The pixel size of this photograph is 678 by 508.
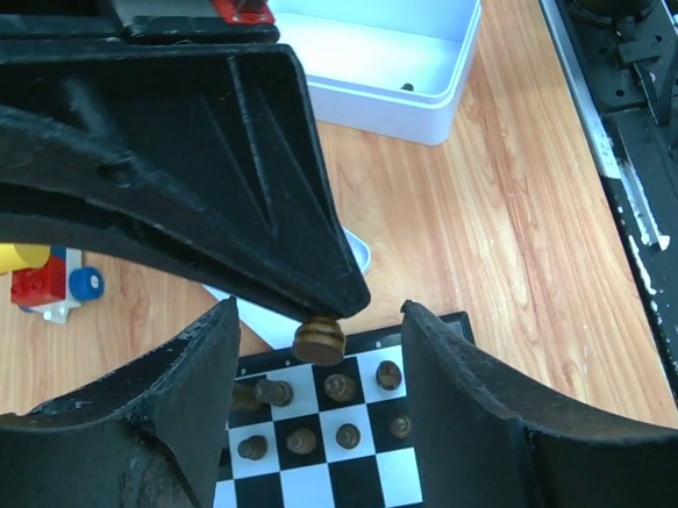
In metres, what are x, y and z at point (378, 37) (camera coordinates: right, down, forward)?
(0.034, -0.188, 0.438)

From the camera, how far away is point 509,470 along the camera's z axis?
0.065 meters

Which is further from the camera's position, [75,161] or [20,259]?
[20,259]

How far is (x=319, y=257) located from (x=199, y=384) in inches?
2.16

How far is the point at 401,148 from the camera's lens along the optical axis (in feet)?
1.317

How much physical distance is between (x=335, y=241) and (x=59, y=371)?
335mm

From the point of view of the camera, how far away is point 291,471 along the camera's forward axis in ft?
1.057

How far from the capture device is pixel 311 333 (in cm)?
14.3

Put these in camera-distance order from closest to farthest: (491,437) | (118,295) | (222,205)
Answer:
1. (491,437)
2. (222,205)
3. (118,295)

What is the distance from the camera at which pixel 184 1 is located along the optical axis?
122 mm

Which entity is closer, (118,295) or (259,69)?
(259,69)

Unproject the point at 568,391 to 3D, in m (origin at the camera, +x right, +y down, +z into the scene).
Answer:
(0.149, 0.089, 0.329)

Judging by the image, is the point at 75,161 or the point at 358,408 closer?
the point at 75,161

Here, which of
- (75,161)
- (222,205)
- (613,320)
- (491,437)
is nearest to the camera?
(491,437)

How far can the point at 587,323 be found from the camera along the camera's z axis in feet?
1.117

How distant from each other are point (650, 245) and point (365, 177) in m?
0.207

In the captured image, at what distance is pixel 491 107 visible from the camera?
401 mm

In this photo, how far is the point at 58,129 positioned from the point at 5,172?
0.015 m

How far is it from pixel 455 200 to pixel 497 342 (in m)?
0.109

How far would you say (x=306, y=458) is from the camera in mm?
323

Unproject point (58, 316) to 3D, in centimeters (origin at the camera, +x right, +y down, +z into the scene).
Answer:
(-21.7, 4.9, 38.2)

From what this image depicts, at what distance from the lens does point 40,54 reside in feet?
0.299
